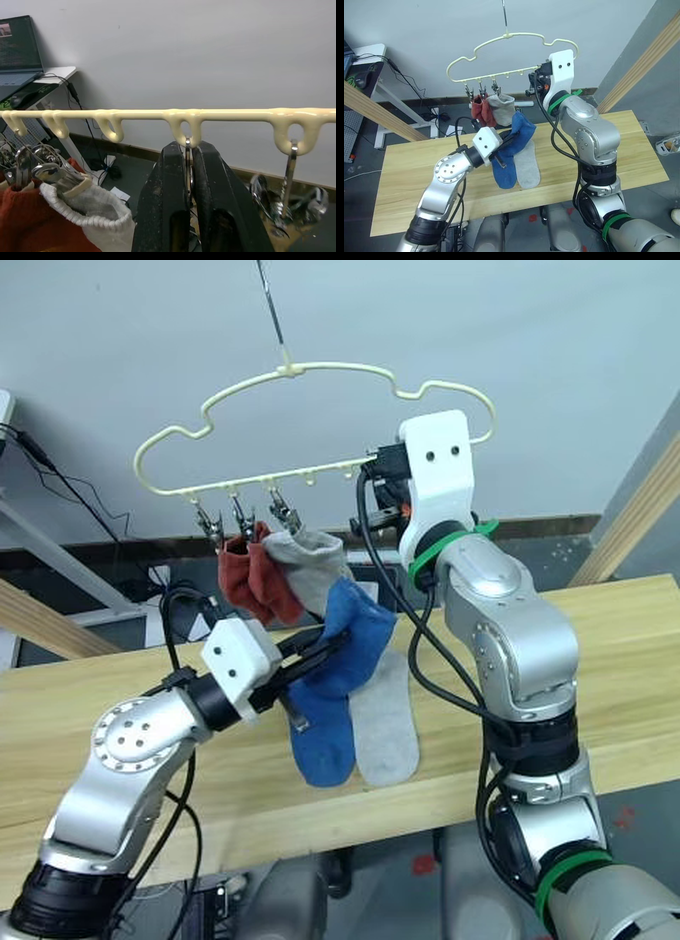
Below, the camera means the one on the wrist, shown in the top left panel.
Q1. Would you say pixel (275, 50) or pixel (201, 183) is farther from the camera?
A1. pixel (275, 50)

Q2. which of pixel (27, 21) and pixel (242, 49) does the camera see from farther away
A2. pixel (27, 21)

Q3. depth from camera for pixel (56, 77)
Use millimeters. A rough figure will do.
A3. 899

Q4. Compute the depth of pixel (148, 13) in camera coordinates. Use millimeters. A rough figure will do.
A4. 703

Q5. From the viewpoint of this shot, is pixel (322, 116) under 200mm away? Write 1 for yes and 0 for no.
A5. 1

